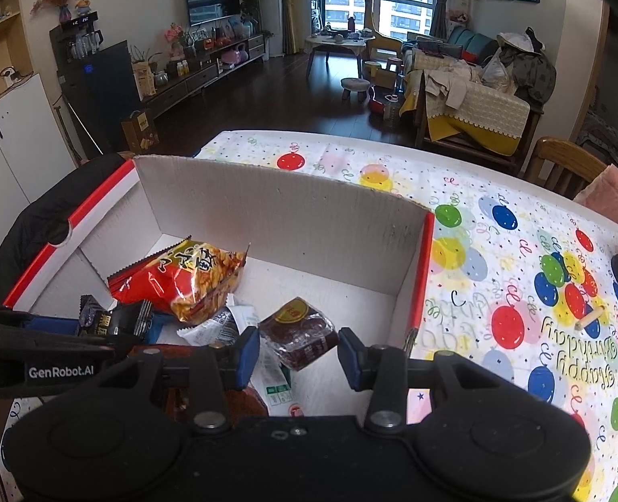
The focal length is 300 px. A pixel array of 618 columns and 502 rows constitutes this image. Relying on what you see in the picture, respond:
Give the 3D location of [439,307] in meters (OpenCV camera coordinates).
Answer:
(0.124, 0.053, 0.263)

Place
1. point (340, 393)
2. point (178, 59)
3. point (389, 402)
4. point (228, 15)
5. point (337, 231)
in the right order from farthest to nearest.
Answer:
point (228, 15) > point (178, 59) > point (337, 231) > point (340, 393) > point (389, 402)

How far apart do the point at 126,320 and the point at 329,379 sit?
0.158 metres

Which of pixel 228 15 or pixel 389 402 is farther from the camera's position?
pixel 228 15

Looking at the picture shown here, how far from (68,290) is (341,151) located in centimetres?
40.4

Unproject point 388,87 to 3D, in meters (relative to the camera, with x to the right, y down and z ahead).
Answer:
(0.739, -1.515, 2.416)

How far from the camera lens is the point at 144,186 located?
27.4 centimetres

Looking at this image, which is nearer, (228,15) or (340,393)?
(340,393)

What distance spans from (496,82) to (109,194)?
206.8 centimetres

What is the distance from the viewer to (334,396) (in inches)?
8.27

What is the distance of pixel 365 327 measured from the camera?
249 mm

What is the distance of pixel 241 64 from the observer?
3036 millimetres

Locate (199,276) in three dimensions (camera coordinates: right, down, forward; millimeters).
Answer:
(-80, 18, 209)

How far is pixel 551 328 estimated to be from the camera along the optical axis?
0.239 metres

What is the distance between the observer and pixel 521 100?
1296mm

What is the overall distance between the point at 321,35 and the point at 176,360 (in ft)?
12.344

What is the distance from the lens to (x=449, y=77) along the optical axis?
4.595 ft

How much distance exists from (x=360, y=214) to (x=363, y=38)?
3.649 metres

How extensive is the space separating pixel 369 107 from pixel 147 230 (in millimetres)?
2503

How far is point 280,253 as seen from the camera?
0.280m

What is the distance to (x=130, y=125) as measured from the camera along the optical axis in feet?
5.473

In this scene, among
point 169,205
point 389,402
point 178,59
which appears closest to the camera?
point 389,402

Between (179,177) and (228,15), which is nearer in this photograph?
(179,177)
